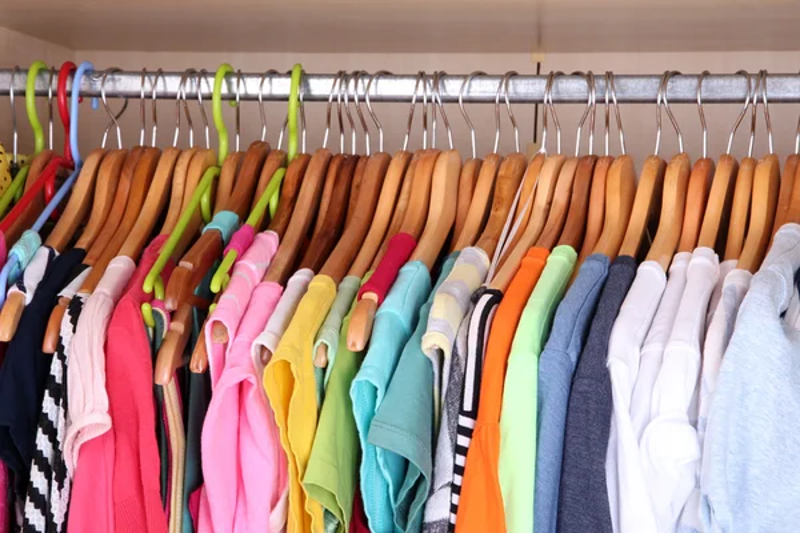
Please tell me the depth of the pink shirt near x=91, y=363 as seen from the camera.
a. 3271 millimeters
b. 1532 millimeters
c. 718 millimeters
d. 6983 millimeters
b
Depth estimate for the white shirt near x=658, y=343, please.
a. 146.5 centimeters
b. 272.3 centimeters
a
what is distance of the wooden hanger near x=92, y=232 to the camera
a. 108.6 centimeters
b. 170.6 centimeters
b
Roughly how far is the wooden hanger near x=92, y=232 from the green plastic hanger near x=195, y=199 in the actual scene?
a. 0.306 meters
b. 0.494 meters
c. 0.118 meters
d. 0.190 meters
c
